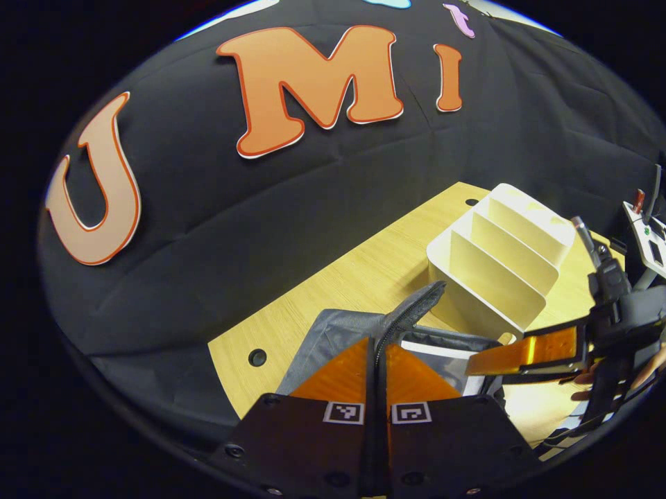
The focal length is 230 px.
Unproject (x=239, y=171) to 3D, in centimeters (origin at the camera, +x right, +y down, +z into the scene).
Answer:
(-16.3, -14.8, 33.2)

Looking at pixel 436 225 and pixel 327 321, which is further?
pixel 436 225

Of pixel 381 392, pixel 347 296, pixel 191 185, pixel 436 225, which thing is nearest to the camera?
pixel 381 392

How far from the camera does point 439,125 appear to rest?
517mm

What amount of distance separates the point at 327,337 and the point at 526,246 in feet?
1.494

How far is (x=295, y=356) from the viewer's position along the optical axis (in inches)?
16.29

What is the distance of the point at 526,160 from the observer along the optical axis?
29.70 inches

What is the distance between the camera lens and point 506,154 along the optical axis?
0.718 m

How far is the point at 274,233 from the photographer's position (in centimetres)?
46.1

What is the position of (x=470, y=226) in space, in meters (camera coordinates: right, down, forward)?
(0.292, -0.058, 0.410)

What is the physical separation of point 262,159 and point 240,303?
1.282 ft

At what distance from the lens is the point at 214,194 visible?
0.330m

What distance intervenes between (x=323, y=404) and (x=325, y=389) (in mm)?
17

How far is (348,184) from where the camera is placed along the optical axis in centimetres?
49.3

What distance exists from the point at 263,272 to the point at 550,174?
4.638 feet

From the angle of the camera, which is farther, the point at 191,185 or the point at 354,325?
the point at 354,325

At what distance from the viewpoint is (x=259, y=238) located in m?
0.445

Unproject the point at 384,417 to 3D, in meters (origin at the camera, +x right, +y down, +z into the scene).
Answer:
(0.016, 0.074, 0.060)

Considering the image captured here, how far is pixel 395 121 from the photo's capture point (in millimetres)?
434

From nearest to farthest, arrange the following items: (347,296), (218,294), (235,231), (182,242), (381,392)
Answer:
(381,392)
(182,242)
(235,231)
(218,294)
(347,296)

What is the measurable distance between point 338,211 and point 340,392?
0.486 meters

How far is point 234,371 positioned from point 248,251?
0.353 metres

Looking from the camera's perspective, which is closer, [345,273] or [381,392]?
[381,392]
